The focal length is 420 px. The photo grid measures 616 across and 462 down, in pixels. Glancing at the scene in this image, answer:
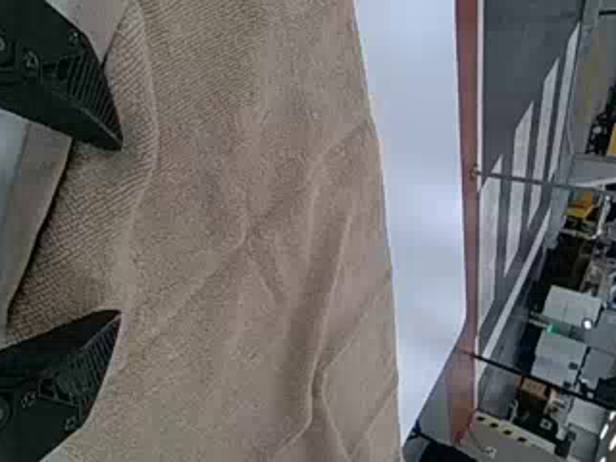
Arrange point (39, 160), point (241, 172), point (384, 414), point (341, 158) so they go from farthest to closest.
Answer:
point (384, 414) → point (341, 158) → point (241, 172) → point (39, 160)

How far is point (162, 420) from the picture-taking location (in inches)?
10.14

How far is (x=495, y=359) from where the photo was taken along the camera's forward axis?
6551 millimetres

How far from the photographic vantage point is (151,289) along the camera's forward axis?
0.227 meters

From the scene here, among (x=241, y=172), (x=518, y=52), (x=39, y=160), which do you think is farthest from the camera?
(x=518, y=52)

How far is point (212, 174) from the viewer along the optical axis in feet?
0.790

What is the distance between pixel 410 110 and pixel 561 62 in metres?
5.652

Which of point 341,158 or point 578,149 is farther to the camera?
point 578,149

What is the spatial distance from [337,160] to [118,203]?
186mm

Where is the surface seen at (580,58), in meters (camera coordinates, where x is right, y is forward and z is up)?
(3.641, 5.845, 2.318)

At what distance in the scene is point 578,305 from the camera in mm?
7545

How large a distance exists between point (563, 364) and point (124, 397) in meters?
9.593

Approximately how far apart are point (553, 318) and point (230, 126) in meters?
8.813

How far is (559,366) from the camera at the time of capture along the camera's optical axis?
26.792ft

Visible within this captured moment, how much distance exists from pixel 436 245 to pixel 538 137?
520.4cm

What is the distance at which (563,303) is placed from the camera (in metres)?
7.638

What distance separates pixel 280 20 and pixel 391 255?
30.1cm

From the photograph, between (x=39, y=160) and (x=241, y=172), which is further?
(x=241, y=172)

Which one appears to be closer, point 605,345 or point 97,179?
point 97,179

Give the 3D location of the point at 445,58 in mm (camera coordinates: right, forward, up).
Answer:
(149, 464, 188)

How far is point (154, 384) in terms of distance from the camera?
24.6 centimetres

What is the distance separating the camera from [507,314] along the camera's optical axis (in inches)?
251.44

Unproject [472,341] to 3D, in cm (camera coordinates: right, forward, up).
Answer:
(188.0, 495.0, -127.6)
